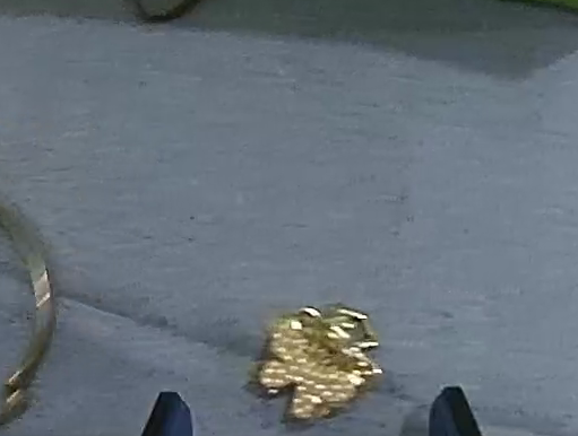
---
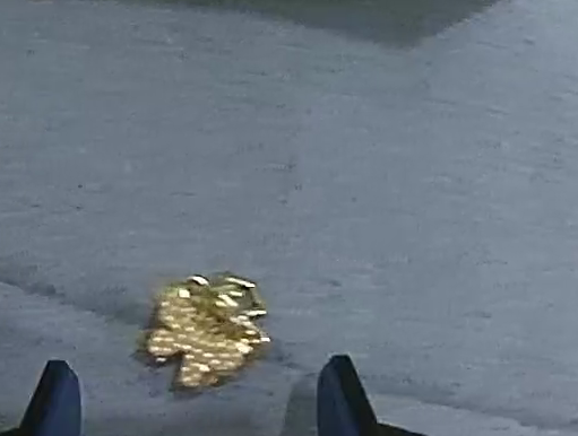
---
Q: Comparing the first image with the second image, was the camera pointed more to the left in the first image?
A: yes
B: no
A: A
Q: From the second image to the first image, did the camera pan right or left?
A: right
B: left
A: B
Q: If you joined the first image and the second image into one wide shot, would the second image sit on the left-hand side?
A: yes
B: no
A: B
